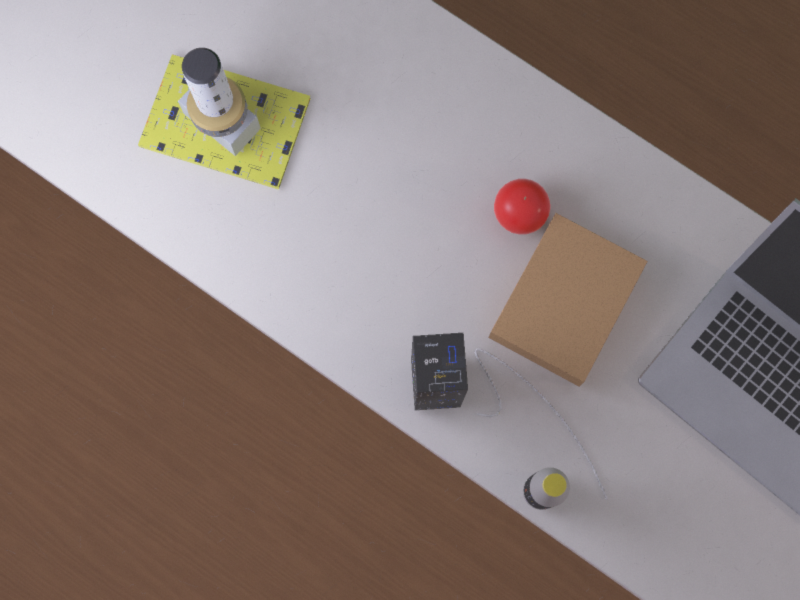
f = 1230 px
Please report the distance between the lens and the bottle at (546, 488). I need it in meters.
Answer:
Somewhere near 1.61 metres.
I need the actual distance from the box at (439, 371) to the spot at pixel (759, 198), not the on-screen one. I need it in meters.
Answer:
They're about 1.30 metres apart.
Which one is less deep in the scene, the book at (207, 152) or the box at (439, 371)?
Answer:
Should be the box.
Give the 3D distance separating the can at (207, 82) and the book at (207, 152). I need it in meters.
Answer:
Best guess: 0.22 metres.
Camera-to-can at (207, 82) range in meters?
Answer:
1.66 metres.
Measure the bottle at (546, 488) to the spot at pixel (87, 449), straight line. I need it in meters.
Answer:
My estimate is 1.24 metres.
